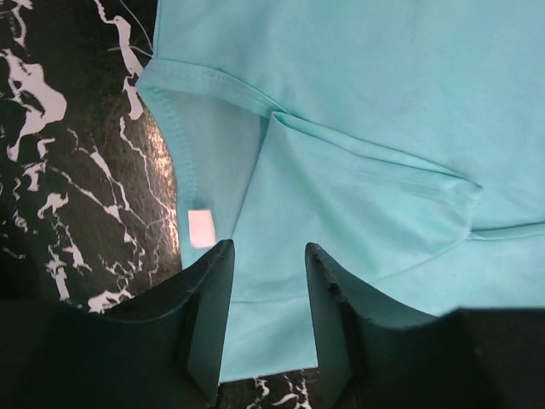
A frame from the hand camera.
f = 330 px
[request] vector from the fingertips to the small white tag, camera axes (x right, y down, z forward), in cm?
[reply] (-4.5, -0.9, 6.8)
